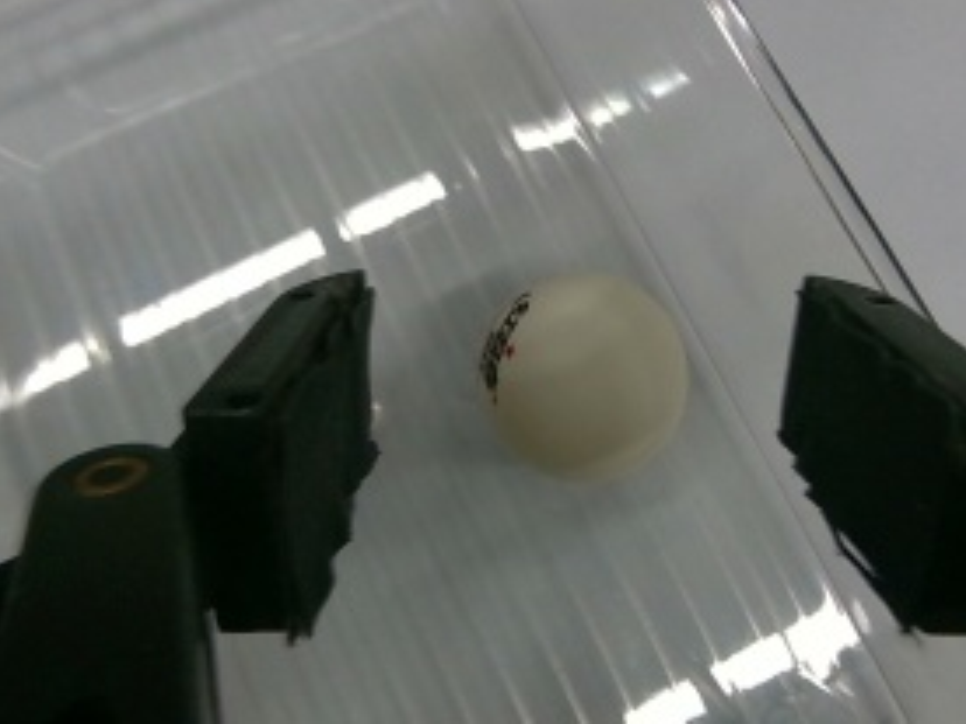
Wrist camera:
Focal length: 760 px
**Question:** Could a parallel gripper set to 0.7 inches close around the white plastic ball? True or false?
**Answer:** False

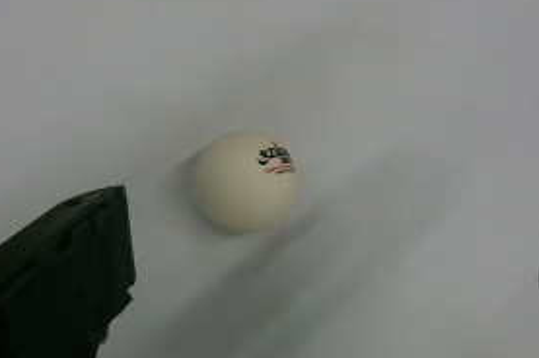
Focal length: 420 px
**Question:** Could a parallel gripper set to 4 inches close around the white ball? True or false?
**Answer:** True

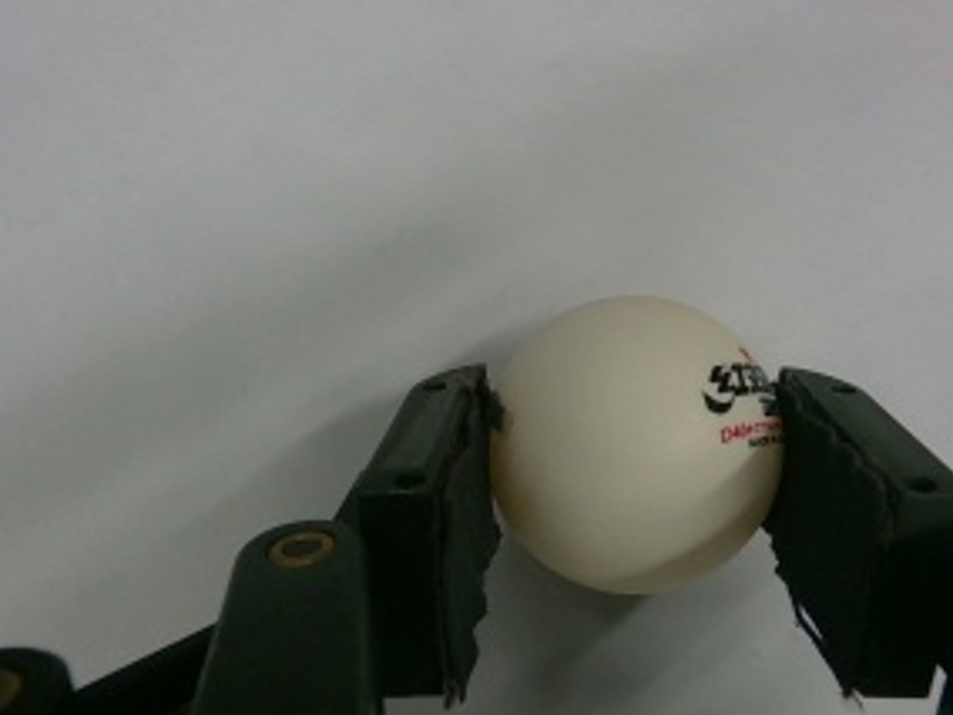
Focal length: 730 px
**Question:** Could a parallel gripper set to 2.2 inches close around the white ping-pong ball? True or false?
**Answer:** True

